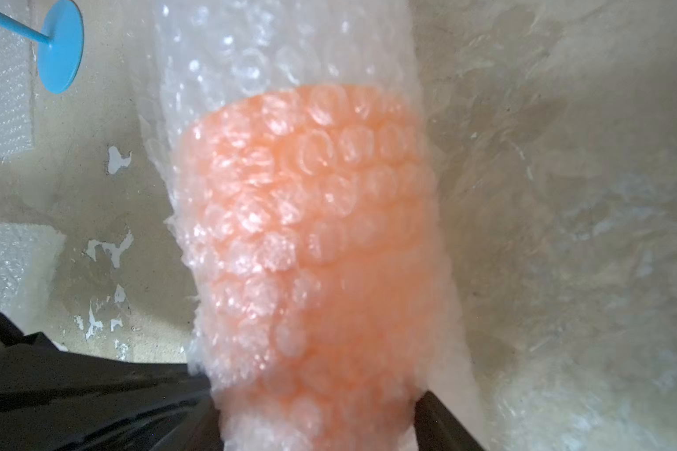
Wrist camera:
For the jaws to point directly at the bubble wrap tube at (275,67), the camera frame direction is up.
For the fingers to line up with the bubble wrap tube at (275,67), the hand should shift 11 millimetres to the left.
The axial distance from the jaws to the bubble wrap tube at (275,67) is 17 millimetres.
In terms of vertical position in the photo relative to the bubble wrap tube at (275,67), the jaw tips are further down.
